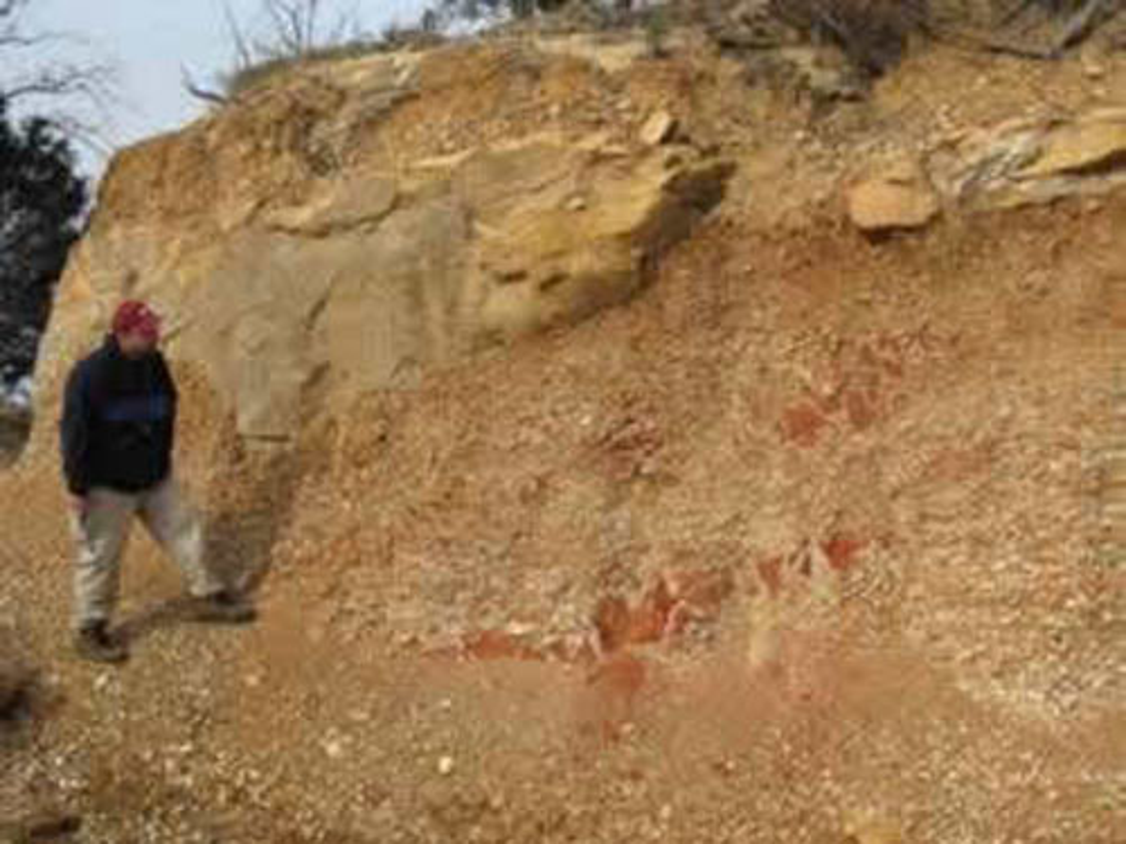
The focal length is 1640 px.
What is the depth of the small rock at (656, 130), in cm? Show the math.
Edges: (671, 113), (645, 145)
True size ≈ 18.8 cm
Apparent size = √((671 − 645)² + (145 − 113)²) = 41 px
Depth = focal length × true size ÷ apparent size = 1640 × 18.8 ÷ 41 = 752.0 cm
